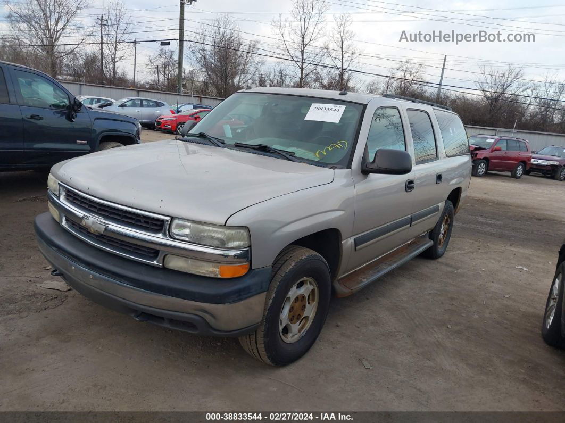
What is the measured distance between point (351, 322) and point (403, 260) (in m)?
0.99

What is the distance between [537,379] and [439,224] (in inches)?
94.7

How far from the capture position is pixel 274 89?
4137mm

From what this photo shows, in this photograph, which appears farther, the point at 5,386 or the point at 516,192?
the point at 516,192

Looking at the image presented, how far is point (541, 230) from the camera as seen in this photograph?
8.18 metres

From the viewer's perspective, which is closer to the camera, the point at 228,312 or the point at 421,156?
the point at 228,312

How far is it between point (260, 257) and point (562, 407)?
2297 mm

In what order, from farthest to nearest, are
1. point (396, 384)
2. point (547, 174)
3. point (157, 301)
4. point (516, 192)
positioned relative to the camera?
1. point (547, 174)
2. point (516, 192)
3. point (396, 384)
4. point (157, 301)

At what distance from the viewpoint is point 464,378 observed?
9.79 ft

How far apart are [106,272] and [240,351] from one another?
114cm

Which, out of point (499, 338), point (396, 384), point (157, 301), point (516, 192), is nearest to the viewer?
point (157, 301)

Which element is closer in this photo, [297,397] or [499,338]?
[297,397]

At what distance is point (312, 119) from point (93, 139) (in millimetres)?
4550

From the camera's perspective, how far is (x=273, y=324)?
2562mm

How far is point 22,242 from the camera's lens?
14.9ft

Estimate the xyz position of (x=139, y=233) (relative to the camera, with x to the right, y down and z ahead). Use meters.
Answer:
(-0.80, 0.13, 2.34)

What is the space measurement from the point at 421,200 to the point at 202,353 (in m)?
2.66

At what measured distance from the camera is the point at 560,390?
298cm

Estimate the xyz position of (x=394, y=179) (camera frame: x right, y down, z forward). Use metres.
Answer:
(0.98, -0.28, 3.65)

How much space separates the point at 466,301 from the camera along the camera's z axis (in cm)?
435

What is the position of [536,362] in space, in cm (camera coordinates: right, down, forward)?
(203, 120, 333)

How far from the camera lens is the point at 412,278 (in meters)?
4.85

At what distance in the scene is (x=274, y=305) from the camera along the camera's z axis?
2500mm
